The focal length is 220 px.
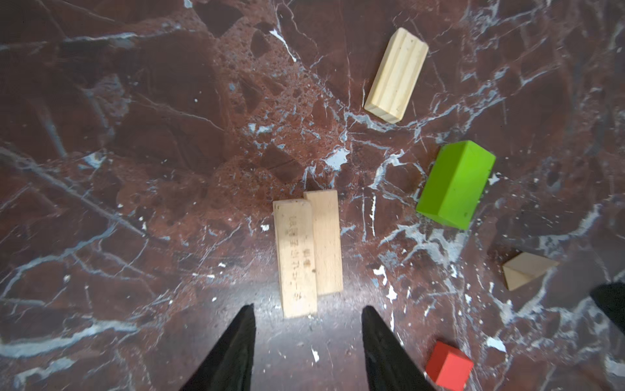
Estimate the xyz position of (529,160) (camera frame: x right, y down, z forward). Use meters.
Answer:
(0.219, -0.032, 0.218)

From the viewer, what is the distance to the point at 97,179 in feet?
0.499

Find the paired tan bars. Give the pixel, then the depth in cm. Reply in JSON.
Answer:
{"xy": [306, 252], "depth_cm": 15.2}

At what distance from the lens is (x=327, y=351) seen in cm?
19.2

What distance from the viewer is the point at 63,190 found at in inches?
5.86

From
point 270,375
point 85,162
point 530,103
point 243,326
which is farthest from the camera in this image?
point 530,103

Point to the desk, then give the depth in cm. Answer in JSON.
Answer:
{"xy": [135, 169], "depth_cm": 15.6}

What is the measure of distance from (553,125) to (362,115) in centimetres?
20.6

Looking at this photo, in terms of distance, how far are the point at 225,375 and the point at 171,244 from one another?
0.128 metres

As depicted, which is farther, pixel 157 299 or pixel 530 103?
pixel 530 103

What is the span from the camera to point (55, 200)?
0.148 m

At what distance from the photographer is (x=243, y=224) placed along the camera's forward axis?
172mm

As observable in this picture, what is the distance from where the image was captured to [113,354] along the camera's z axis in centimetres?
16.1

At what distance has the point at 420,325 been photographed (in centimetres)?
20.7

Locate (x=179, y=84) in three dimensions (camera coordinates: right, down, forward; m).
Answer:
(-0.094, -0.074, 0.157)

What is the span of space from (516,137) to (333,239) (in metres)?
0.207

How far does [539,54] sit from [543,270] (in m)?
0.191

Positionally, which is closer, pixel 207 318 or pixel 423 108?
pixel 207 318

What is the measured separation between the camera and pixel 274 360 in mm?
183
